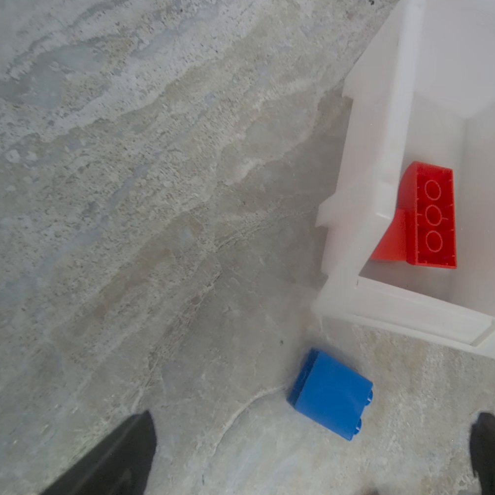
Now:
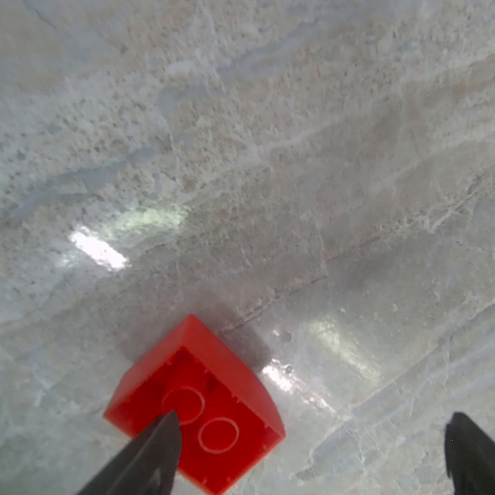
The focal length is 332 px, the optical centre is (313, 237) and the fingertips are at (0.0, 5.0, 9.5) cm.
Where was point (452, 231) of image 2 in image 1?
[153, 401]
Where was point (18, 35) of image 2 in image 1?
out of view
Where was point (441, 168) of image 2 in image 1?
[115, 366]
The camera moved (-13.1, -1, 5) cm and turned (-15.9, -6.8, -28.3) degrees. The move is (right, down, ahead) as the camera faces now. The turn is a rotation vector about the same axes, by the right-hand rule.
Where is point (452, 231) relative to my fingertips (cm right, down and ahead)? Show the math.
Match in image 1: (153, 401)
Lens distortion: small
With the camera's turn undone = (153, 401) rotated by (15.9, 6.8, 28.3) degrees = (175, 222)
Parallax in x = 175 - 452 = -277 px
Pixels from centre = 175 - 313 = -138 px
Depth = (focal length * move right - pixels from centre * move ahead) / parallax = (332 * (-13.1) - (-138) * 5) / (-277) = (-4349.2 - (-690)) / (-277) = -3659.2 / (-277) = 13.2 cm
Right of the camera = (x - centre x) * depth / focal length = (452 - 313) * 13.2 / 332 = 5.5 cm
Down from the camera = (y - centre y) * depth / focal length = (231 - 237) * 13.2 / 332 = -0.2 cm
Offset = (right, down, depth) - fingertips = (5.5, -0.2, 13.2) - (0.0, 5.0, 9.5) = (5.5, -5.2, 3.7) cm
Is that point where the fingertips would close? no
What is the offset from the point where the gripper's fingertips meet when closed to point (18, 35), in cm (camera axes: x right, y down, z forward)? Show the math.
Match in image 1: out of view, so can't triangulate
Depth by eye ≈ 9.1 cm
Right of the camera ≈ -8.1 cm
Down from the camera ≈ -5.2 cm
Offset = (right, down, depth) - fingertips = (-8.1, -5.2, 9.1) - (0.0, 5.0, 9.5) = (-8.1, -10.2, -0.4) cm
Is that point where the fingertips would close? no
